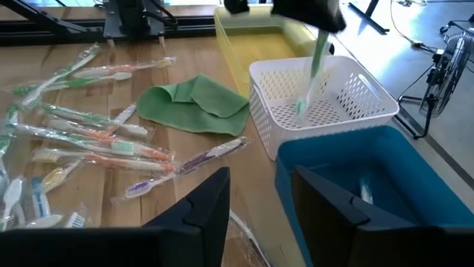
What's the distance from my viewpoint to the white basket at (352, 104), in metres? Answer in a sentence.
The z-distance from the camera to the white basket at (352, 104) is 0.418 metres.
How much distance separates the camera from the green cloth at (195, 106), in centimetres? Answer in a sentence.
The distance between the lens and the green cloth at (195, 106) is 41.0 centimetres.
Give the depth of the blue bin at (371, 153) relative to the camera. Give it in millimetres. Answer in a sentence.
From where the picture was taken, the blue bin at (371, 153) is about 366 millimetres away.
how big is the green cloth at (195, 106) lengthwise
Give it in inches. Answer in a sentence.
In real life, the green cloth at (195, 106) is about 6.7 inches long.
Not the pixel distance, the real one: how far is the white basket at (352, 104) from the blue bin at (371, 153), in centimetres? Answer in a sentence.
A string stretched from the white basket at (352, 104) to the blue bin at (371, 153) would measure 9.5 centimetres.
